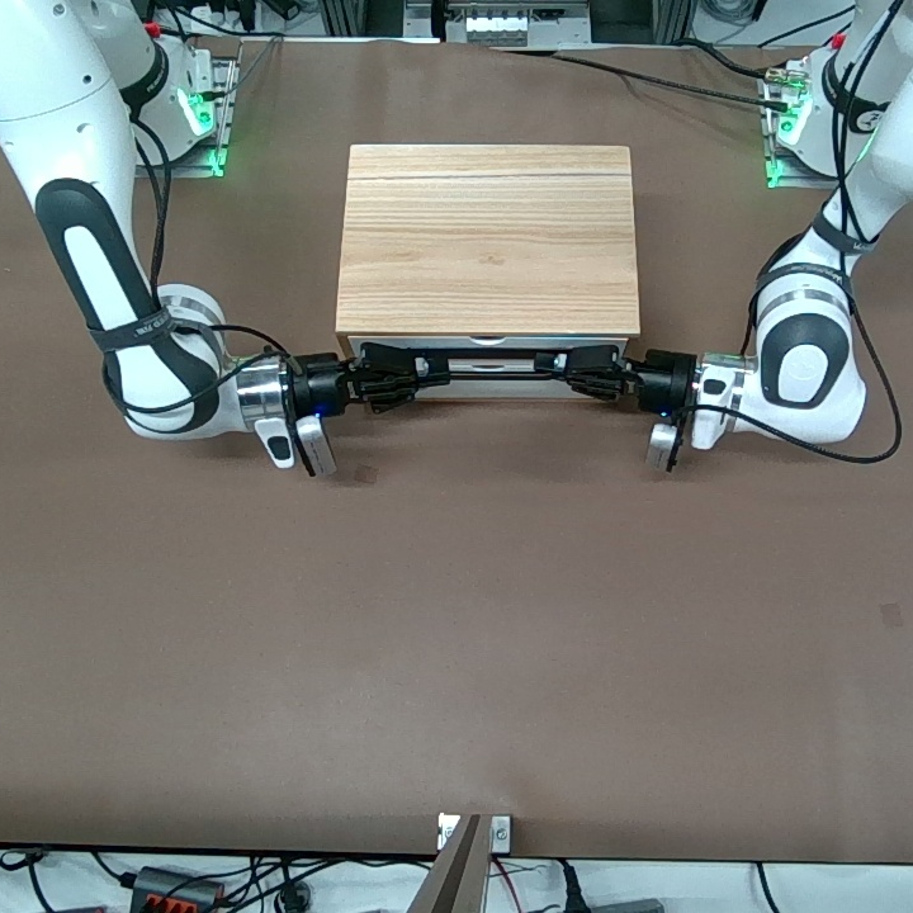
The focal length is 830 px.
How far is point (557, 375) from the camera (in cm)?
97.8
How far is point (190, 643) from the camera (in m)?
1.035
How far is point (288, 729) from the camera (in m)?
1.006
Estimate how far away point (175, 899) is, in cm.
92.3
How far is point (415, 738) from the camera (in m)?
0.999
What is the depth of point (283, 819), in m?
0.971
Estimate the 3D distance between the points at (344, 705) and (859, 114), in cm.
104.9
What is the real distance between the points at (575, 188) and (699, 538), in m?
0.471
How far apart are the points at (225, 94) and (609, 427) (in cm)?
81.1
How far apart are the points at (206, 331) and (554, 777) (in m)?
0.648
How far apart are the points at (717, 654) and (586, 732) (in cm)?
19.0
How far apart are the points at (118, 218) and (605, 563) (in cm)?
68.3
